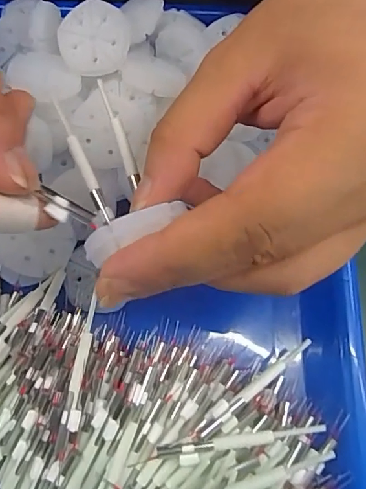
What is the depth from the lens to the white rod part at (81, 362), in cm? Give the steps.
Edges: (93, 291), (72, 433)
Real size across the line of sight ≈ 6.2 cm
Size in the image = √((93 - 72)² + (433 - 291)²) = 144 px
Focal length ≈ 460 px
Depth = focal length × real size / size in the image = 460 × 6.2 / 144 = 19.8 cm
